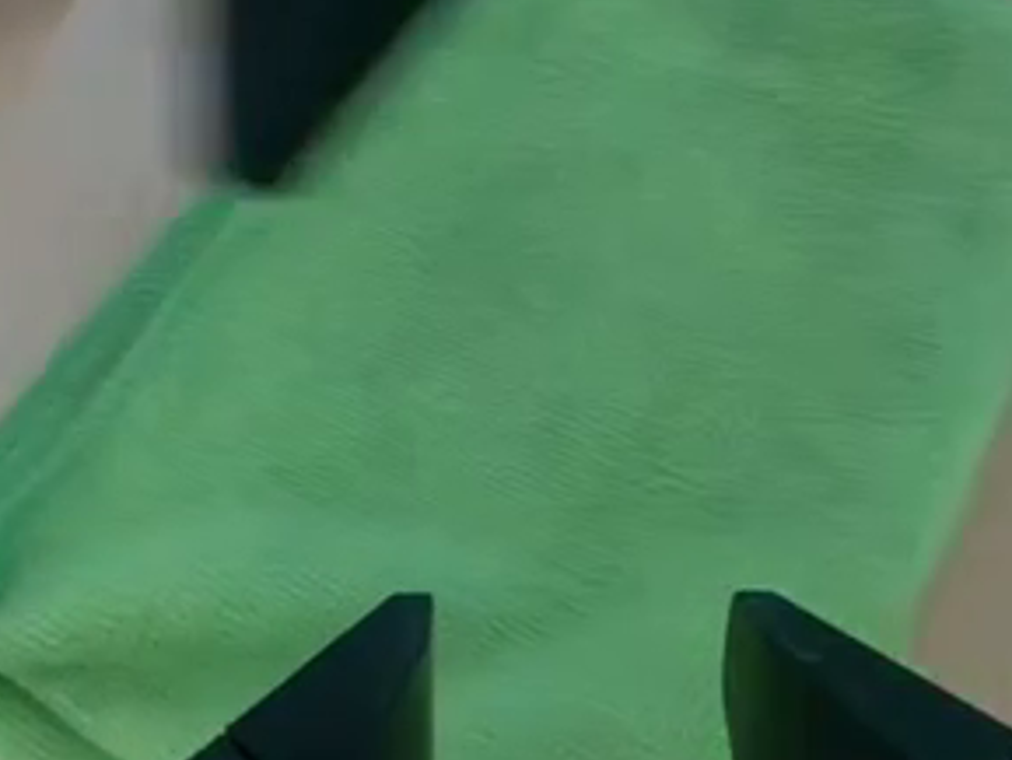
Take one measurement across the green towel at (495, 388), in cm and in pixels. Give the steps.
True size ≈ 15.9 cm
Endpoints: (183, 214), (908, 618)
Size in the image = √((908 - 183)² + (618 - 214)²) = 830 px
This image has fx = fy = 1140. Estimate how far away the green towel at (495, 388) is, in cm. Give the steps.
Distance from the camera = focal length × true size / size in the image = 1140 × 15.9 / 830 = 21.8 cm
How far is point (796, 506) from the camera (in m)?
0.19
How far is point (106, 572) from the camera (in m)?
0.19
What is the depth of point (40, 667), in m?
0.18
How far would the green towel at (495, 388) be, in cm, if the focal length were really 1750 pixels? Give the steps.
Distance from the camera = focal length × true size / size in the image = 1750 × 15.9 / 830 = 33.5 cm
